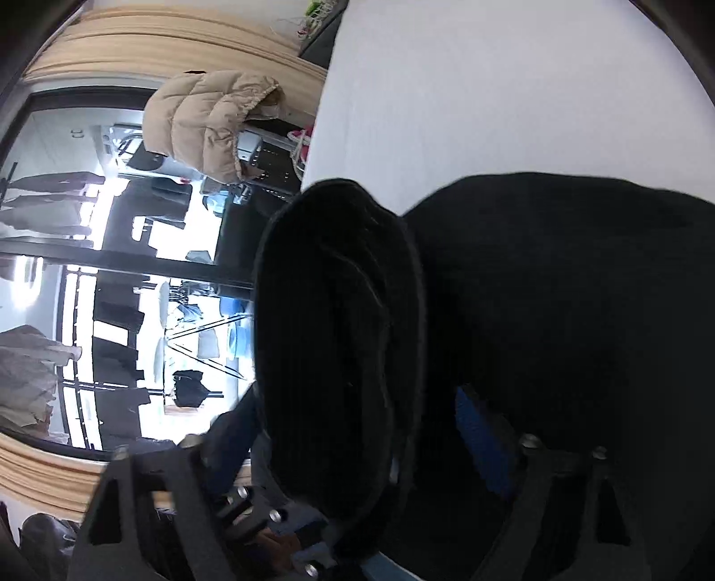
If you measured straight from the spot at 486,155 to the beige puffer jacket seen at 210,121 with a ruler, what would you get (centimeters)? Format: JSON
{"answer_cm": 111.9}
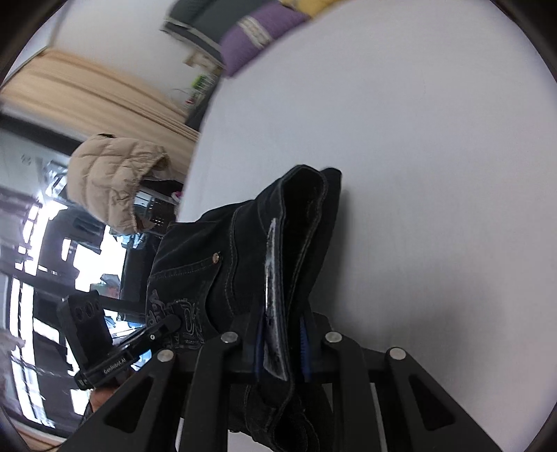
If you measured straight from the spot at 210,188 to the jeans seen at 217,258 with a ruler, what would you get (centimeters)? Format: JSON
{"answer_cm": 24.8}
